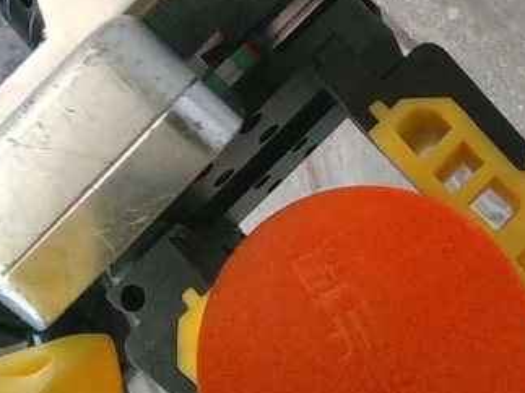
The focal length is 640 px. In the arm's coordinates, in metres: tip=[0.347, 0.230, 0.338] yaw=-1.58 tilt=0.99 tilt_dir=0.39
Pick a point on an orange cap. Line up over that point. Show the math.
Orange cap: pixel (373, 374)
Going straight down, the gripper lands at: (347, 359)
Error right in the image ≈ 0.007 m
Error up in the image ≈ -0.003 m
Image right, in the arm's axes = (cos(yaw), sin(yaw)) = (cos(-1.58), sin(-1.58)) = (-0.009, -1.000)
Image up, in the arm's axes = (-sin(yaw), cos(yaw)) = (1.000, -0.009)
Move = error right · image right + error up · image up = 0.007 · (-0.009, -1.000) + (-0.003) · (1.000, -0.009) = (-0.003, -0.007) m
Goal = tip + move = (0.347, 0.230) + (-0.003, -0.007) = (0.344, 0.223) m
Distance to move = √((-0.003)² + (-0.007)²) = 0.008 m
Already lined up (within 0.02 m)? 0.008 < 0.02, so yes
